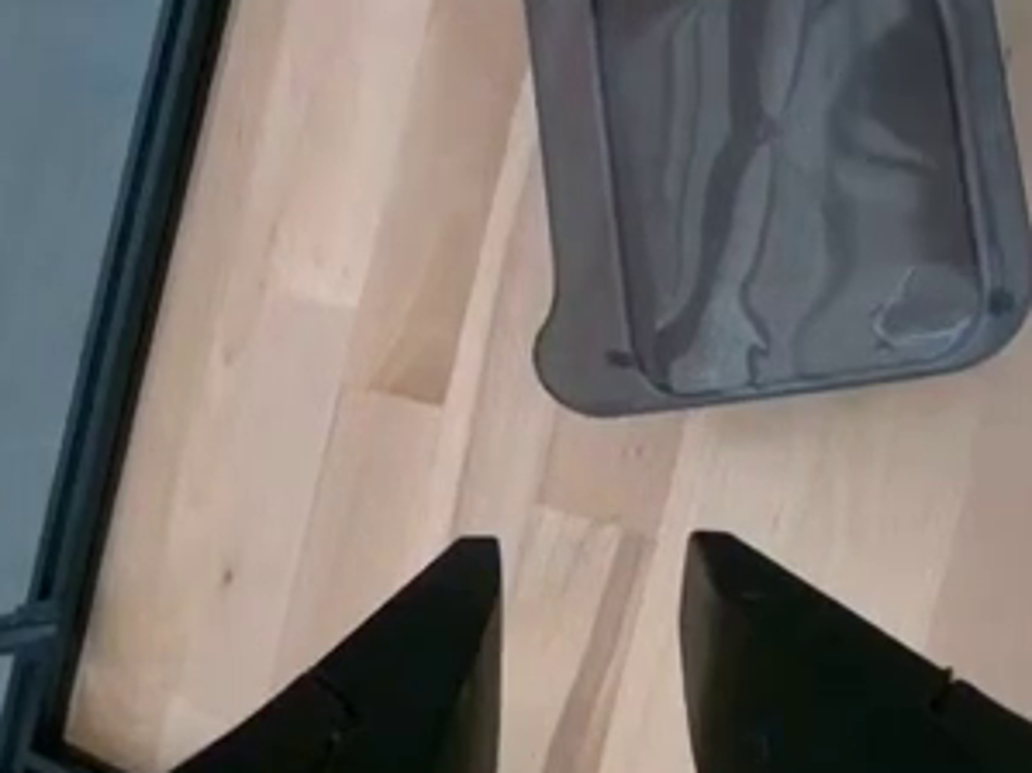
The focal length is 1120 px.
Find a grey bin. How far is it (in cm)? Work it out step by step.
Location: (792, 229)
Opposite edges: (539, 102), (999, 52)
Apparent size = √((999 − 539)² + (102 − 52)²) = 463 px
Actual size ≈ 15.0 cm
Distance from the camera = focal length × actual size / apparent size = 1120 × 15.0 / 463 = 36.3 cm
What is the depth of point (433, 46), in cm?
45.0
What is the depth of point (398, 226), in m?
0.452
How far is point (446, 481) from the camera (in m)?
0.437
